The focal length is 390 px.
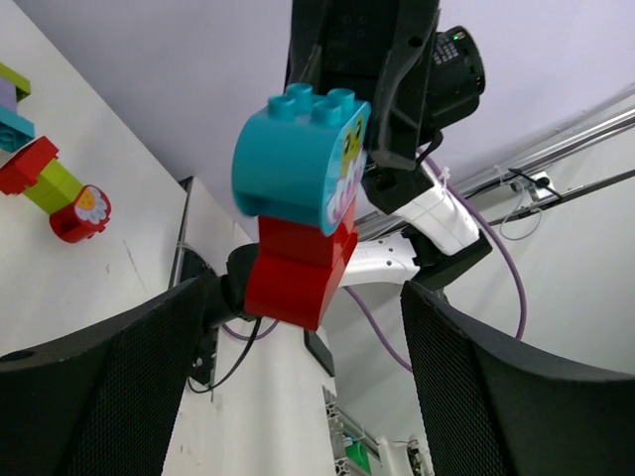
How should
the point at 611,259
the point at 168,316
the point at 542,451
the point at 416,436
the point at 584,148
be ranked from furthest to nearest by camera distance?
1. the point at 611,259
2. the point at 416,436
3. the point at 584,148
4. the point at 168,316
5. the point at 542,451

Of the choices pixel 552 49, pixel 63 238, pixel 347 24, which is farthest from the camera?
pixel 552 49

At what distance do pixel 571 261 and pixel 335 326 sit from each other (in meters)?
0.760

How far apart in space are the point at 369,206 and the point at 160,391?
0.763m

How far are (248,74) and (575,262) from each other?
1.127m

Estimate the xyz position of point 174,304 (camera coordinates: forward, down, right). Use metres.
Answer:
(0.119, 0.020, -0.044)

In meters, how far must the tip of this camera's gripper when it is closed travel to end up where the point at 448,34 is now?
0.249

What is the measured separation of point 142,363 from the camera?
98mm

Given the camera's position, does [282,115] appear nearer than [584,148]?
Yes

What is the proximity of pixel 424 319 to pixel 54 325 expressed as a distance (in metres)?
0.350

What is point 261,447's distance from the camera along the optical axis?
0.570m

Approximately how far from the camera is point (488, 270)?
1178mm

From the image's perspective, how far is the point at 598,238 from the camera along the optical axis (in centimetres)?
112.9

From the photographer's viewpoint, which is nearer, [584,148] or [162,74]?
[162,74]

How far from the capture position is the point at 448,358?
0.315 ft

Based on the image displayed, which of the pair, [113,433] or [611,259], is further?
[611,259]

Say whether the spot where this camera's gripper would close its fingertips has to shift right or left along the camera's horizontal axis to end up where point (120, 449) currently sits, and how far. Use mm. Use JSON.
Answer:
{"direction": "left", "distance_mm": 39}

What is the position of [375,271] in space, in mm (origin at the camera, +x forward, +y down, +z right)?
(510, 40, 78)

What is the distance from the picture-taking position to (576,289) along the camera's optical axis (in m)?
1.285

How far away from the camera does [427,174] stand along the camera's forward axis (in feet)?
1.302

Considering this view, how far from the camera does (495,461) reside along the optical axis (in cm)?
7.3

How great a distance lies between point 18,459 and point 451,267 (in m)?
0.520

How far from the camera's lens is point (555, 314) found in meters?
1.384

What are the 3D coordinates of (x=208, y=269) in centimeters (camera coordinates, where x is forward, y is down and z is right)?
(61.8, 4.6, -17.1)

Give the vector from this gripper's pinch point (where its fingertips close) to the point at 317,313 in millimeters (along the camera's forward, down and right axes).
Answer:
(0, 11, 6)

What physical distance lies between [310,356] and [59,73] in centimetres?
72.3

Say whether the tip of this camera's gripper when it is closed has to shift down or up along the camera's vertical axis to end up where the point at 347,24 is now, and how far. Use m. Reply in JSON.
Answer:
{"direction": "up", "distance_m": 0.142}
